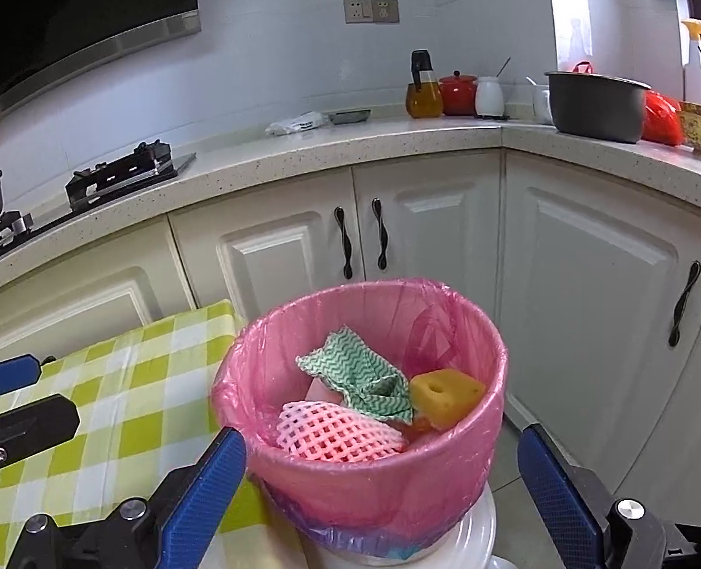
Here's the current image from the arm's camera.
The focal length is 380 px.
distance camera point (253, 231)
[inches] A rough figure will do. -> Looks like 23 inches.
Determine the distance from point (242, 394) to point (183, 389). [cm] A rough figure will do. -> roughly 15 centimetres
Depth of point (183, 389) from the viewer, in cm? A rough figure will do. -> About 40 centimetres from the camera.
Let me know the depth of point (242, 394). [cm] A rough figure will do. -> It's roughly 30 centimetres from the lens.
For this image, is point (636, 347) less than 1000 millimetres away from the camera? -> Yes.
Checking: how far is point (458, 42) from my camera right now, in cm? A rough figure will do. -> It's roughly 97 centimetres from the lens.
